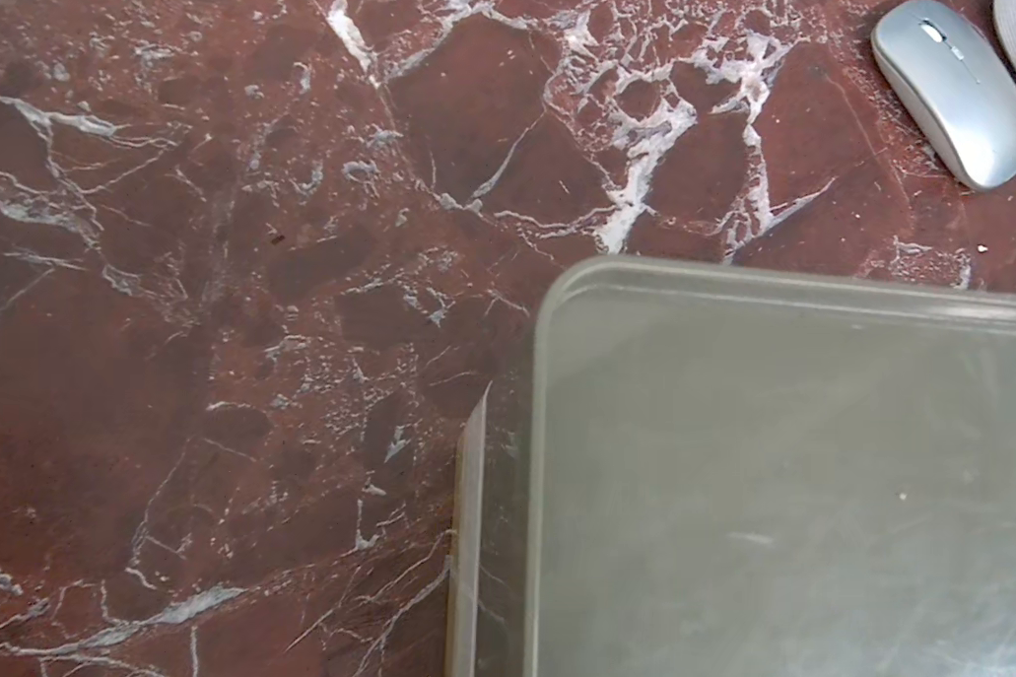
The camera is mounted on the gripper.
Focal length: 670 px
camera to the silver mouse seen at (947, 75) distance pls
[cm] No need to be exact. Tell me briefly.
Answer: Somewhere near 37 centimeters.
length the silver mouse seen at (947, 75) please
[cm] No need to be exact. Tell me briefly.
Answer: Maybe 11 centimeters.
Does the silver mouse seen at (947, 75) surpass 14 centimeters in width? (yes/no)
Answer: No.
